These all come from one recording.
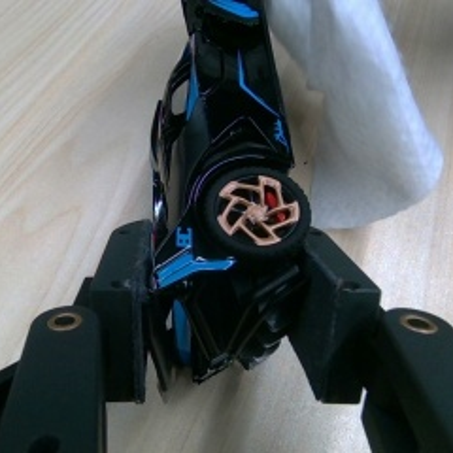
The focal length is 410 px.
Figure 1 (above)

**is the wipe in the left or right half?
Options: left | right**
right

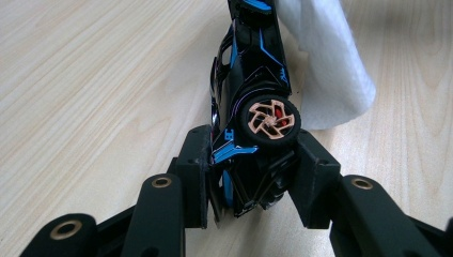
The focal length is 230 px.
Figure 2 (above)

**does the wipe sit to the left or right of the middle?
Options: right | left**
right

